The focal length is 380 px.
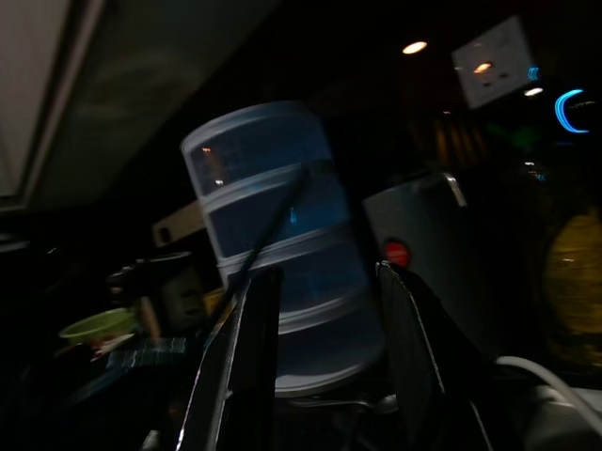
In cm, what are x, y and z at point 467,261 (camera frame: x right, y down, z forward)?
(19.4, 5.0, 44.3)

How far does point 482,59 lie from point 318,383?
46.8cm

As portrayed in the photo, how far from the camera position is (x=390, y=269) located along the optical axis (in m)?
0.098

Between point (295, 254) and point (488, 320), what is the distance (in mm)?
252

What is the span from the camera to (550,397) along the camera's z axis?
390 mm

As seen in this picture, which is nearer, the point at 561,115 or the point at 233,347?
the point at 233,347

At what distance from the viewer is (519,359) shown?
0.421 meters

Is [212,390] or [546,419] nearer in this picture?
[212,390]

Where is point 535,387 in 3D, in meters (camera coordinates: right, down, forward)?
(0.249, 0.181, 0.403)

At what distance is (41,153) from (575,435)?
116.2 centimetres

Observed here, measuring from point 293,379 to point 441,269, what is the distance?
0.263 metres

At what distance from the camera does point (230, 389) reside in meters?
0.064

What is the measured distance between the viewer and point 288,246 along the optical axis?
1.724 ft

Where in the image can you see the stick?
[273,227]

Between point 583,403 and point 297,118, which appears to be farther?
point 297,118

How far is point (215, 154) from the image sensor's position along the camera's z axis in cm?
54.8

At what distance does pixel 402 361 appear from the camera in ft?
0.280

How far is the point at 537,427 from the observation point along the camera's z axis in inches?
14.46
